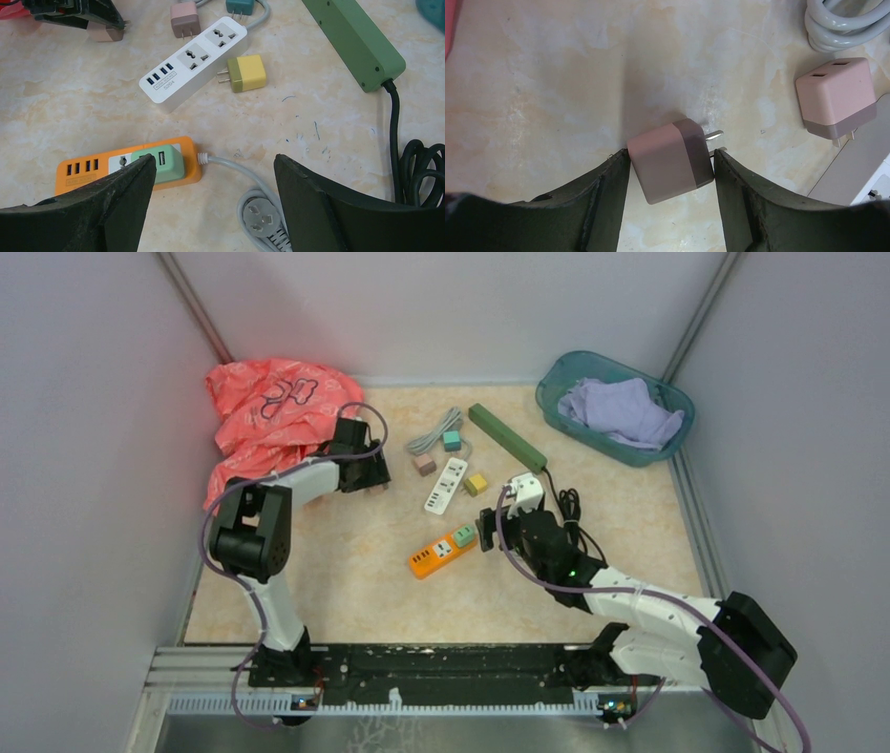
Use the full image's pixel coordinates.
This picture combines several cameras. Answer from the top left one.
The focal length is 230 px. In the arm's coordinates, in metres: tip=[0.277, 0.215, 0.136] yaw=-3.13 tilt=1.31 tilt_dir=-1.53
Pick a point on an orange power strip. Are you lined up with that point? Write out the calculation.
Orange power strip: at (89, 168)
Where the gripper would land if lowered straight down: (228, 191)
Offset right in the image ≈ -0.155 m
Offset up in the image ≈ 0.022 m
Image right, in the arm's axes = (cos(yaw), sin(yaw)) = (cos(-3.13), sin(-3.13)) = (-1.000, -0.012)
Image up, in the arm's axes = (-sin(yaw), cos(yaw)) = (0.012, -1.000)
Move = offset right · image right + offset up · image up = -0.155 · (-1.000, -0.012) + 0.022 · (0.012, -1.000) = (0.155, -0.020) m
Goal = tip + move = (0.277, 0.215) + (0.155, -0.020) = (0.432, 0.195) m
Distance to move = √(0.155² + (-0.020)²) = 0.156 m
Lined up (within 0.02 m)? 0.156 ≥ 0.02, so no
